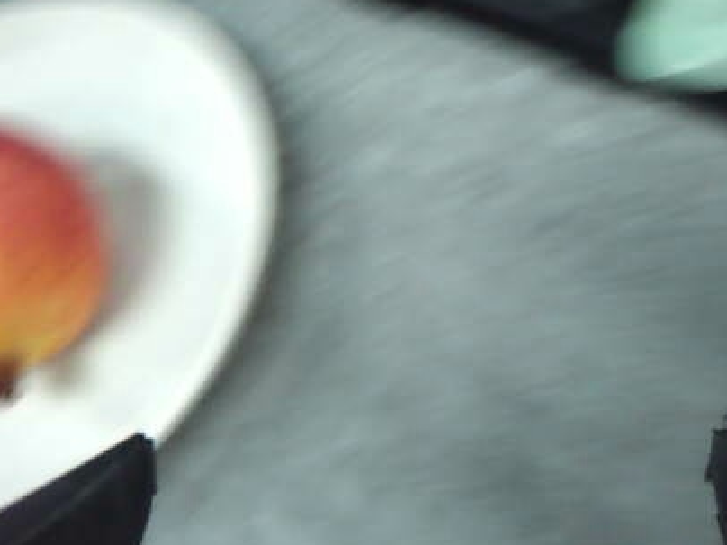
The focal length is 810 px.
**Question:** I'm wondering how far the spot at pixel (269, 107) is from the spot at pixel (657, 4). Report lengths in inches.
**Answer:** about 5.4 inches

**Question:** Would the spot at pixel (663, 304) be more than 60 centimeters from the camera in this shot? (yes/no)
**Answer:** no

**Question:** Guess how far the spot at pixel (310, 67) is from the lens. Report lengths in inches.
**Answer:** about 11.8 inches

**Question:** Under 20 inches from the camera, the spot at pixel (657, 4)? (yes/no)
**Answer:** yes

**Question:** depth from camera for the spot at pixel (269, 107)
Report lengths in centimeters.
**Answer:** about 29.8 centimeters

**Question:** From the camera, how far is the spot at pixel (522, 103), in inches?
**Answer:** about 10.5 inches

